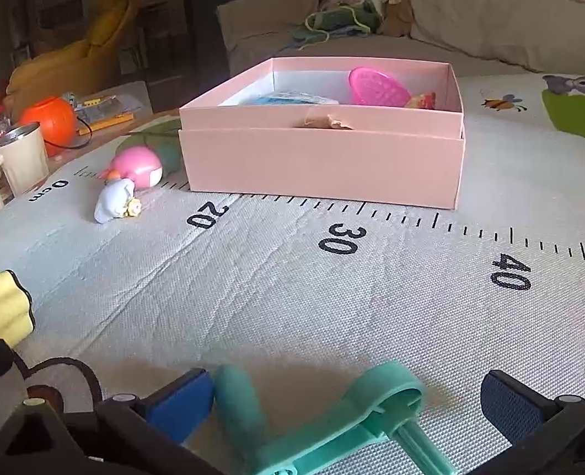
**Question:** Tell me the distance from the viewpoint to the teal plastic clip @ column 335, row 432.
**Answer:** It's roughly 10.8 cm from the lens.

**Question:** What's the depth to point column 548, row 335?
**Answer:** Its depth is about 16.4 cm.

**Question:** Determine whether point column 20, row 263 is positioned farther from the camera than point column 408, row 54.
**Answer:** No.

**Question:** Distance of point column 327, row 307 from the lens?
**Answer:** Looks like 19.8 cm.

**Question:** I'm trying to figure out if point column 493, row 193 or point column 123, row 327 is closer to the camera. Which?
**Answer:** Point column 123, row 327, I think.

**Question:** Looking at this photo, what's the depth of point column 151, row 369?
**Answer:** 17.5 cm.

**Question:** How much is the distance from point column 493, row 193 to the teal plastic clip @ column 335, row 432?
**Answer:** Straight line: 23.8 cm.

